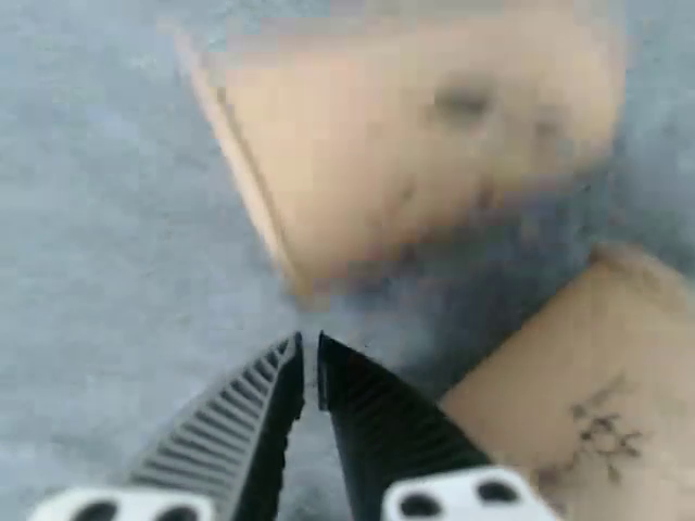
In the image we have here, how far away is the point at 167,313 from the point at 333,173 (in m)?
0.066

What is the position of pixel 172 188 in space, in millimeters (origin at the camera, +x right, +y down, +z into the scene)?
(-48, -20, 145)

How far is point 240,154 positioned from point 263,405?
0.077m

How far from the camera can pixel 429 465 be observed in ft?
0.277

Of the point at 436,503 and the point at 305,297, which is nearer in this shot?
the point at 436,503

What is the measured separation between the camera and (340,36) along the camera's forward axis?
0.138 metres

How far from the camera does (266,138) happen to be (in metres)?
0.145

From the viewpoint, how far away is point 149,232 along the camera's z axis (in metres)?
0.147

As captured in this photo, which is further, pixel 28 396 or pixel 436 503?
pixel 28 396

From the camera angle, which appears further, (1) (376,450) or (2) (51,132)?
(2) (51,132)

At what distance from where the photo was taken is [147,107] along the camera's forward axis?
5.63 inches

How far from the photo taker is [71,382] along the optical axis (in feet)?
0.506

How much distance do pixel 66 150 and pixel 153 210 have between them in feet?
0.105

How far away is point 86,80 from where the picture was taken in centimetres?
14.5

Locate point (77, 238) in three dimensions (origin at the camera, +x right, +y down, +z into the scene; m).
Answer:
(-0.078, -0.005, 0.149)

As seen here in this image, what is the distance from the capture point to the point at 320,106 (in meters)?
0.142

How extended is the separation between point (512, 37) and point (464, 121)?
0.024 m

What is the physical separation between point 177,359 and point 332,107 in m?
0.090

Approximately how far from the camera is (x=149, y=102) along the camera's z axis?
5.62 inches

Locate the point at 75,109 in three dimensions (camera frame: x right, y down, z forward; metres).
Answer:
(-0.077, -0.043, 0.146)

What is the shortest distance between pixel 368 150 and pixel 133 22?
7.7cm
